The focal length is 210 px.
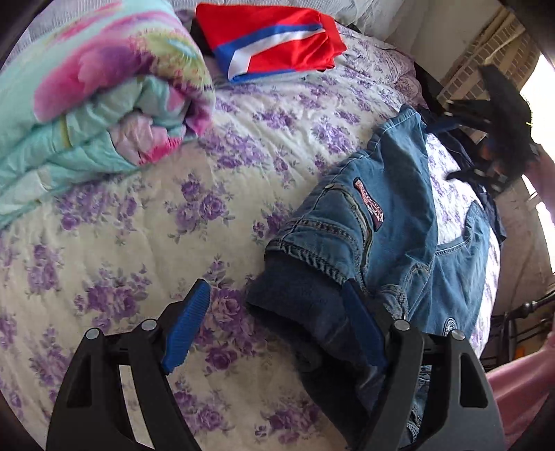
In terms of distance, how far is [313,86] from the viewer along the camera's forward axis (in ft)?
1.187

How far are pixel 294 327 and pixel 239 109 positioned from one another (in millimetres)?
262

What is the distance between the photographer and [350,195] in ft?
0.618

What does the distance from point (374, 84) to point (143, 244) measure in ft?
2.331

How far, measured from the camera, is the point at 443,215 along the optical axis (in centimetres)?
32.4

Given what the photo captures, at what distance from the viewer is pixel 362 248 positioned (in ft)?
0.548

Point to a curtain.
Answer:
[486, 45]

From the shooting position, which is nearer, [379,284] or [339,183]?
[379,284]

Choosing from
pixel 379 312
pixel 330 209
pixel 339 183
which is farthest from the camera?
pixel 339 183

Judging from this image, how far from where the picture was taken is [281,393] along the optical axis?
0.412ft

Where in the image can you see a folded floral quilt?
(87,90)

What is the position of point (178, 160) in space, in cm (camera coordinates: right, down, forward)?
(-9.0, -6.3, 17.7)

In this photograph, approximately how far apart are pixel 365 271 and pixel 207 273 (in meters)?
0.130

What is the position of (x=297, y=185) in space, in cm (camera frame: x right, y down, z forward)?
(2.2, -4.6, 22.2)

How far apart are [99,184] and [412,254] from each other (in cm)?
33.3

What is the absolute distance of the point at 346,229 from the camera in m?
0.158

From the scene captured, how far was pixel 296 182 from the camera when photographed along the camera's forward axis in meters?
0.223

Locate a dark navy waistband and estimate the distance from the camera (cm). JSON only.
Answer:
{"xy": [298, 302], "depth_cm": 12.2}

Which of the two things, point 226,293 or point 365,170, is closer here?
point 226,293

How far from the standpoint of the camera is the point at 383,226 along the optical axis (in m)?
0.234

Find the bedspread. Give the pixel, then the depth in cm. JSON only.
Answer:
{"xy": [139, 215], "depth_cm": 14.8}
